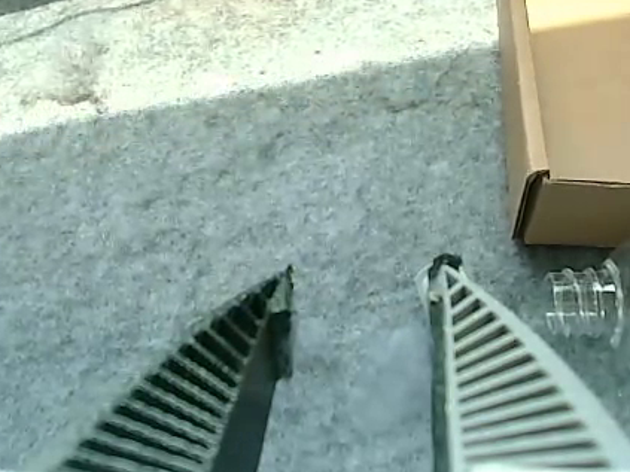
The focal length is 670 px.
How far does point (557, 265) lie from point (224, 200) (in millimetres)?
119

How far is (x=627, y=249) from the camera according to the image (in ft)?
0.631

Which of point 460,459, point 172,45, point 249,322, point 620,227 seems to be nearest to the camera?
point 460,459

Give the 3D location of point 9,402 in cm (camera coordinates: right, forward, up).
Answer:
(-9.9, 22.3, -5.4)

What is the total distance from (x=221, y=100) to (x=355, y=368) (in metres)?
0.126

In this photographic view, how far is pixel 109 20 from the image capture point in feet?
1.006

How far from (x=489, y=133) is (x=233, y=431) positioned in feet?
0.588

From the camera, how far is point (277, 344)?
0.130m

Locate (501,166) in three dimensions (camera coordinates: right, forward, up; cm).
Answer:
(6.7, 24.2, 2.5)

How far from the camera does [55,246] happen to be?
0.250 metres

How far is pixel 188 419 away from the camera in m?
0.099

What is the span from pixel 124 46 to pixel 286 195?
11.4 cm

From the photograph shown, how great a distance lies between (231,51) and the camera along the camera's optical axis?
28.7 centimetres

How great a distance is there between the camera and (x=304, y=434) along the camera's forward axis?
8.11 inches

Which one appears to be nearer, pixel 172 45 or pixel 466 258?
pixel 466 258

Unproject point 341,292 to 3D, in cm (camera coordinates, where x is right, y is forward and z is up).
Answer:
(0.9, 22.6, -1.9)

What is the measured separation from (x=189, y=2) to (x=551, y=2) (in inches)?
6.29

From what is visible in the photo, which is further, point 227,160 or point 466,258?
point 227,160

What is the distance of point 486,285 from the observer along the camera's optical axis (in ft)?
0.726

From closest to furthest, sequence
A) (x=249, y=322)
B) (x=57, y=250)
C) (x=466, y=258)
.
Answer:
(x=249, y=322) → (x=466, y=258) → (x=57, y=250)

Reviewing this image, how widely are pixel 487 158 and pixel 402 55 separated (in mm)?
61

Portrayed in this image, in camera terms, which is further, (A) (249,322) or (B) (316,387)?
(B) (316,387)

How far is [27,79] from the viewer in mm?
294
